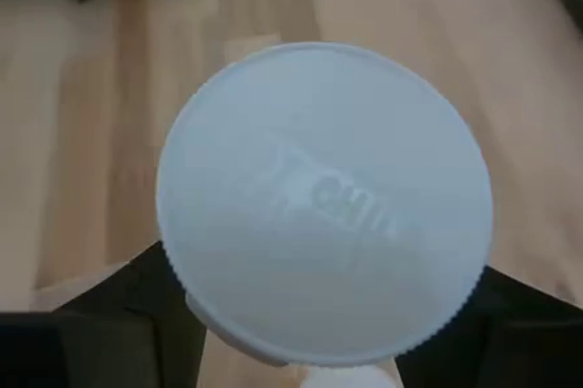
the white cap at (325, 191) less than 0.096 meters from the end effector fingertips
Yep
